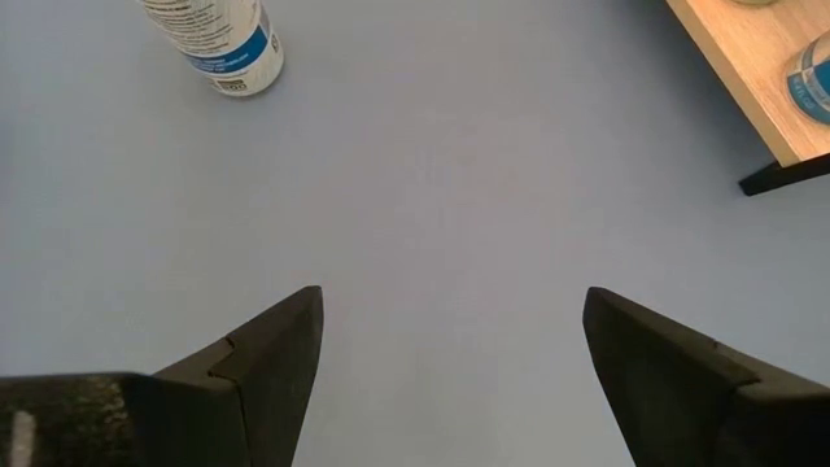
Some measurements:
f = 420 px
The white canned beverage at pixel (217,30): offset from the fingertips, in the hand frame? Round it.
0.12 m left, 0.08 m up, 0.14 m forward
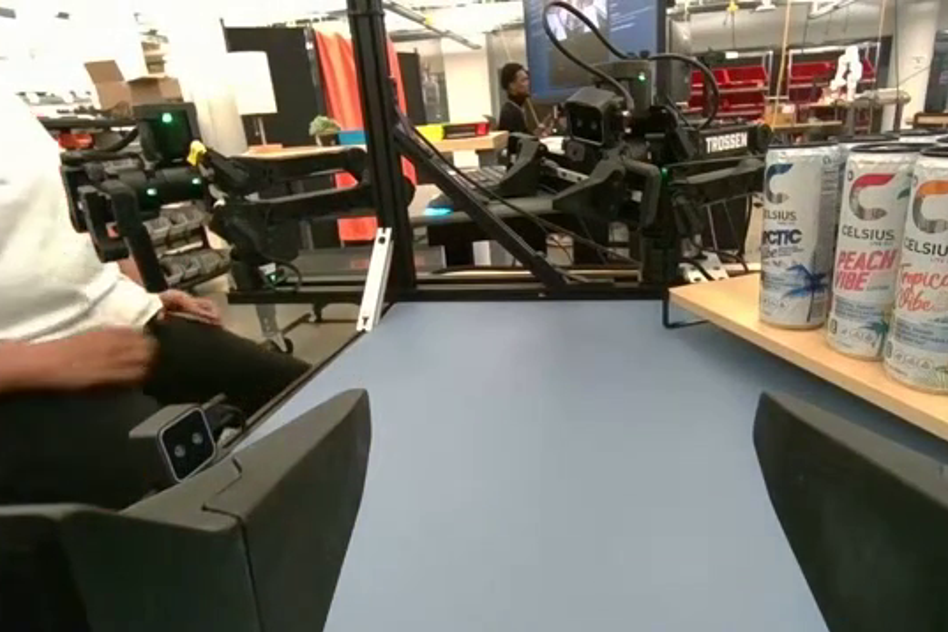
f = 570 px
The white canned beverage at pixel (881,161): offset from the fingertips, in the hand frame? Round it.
0.25 m right, 0.02 m up, 0.32 m forward
